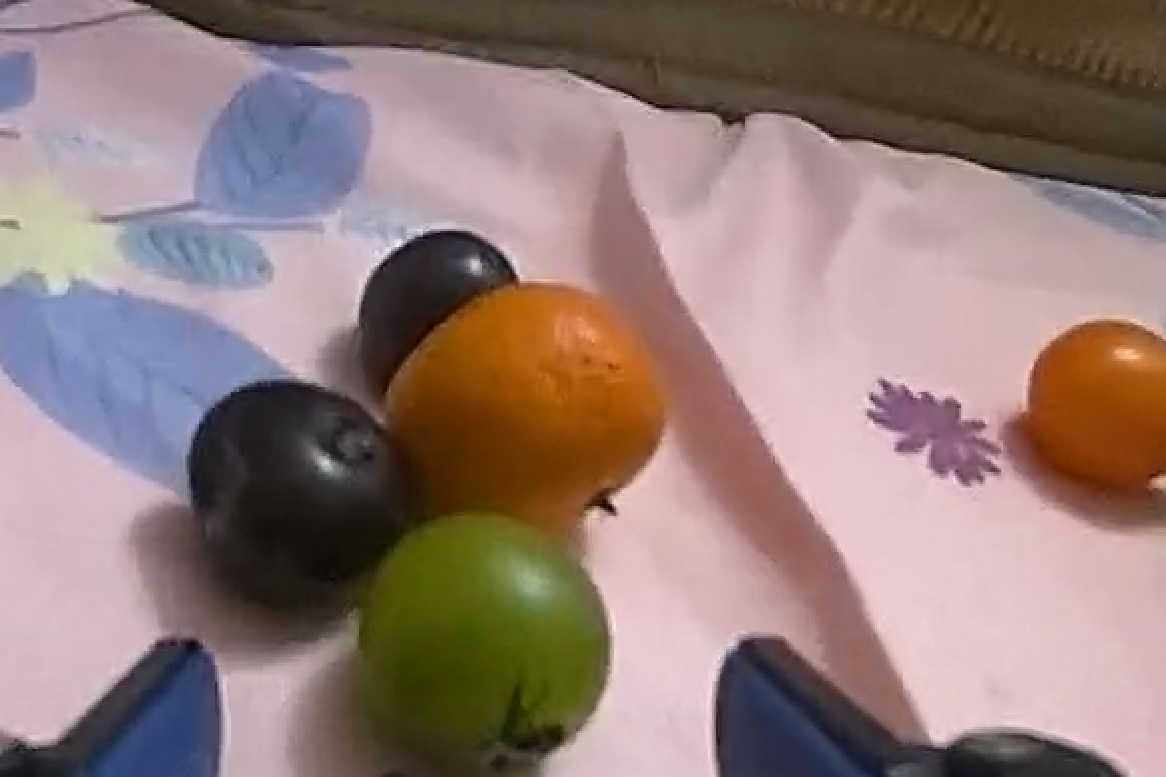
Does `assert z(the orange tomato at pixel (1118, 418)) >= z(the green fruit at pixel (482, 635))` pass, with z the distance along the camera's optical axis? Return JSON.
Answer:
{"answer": "yes"}
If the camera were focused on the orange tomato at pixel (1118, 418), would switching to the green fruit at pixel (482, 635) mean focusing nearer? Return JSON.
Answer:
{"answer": "yes"}
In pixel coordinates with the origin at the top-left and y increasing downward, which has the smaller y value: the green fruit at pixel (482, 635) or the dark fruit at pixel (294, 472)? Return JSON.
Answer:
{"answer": "the dark fruit"}
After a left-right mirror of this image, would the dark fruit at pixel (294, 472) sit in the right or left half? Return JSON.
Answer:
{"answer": "right"}
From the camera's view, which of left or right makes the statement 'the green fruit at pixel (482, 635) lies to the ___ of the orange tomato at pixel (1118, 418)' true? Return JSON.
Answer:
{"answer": "left"}
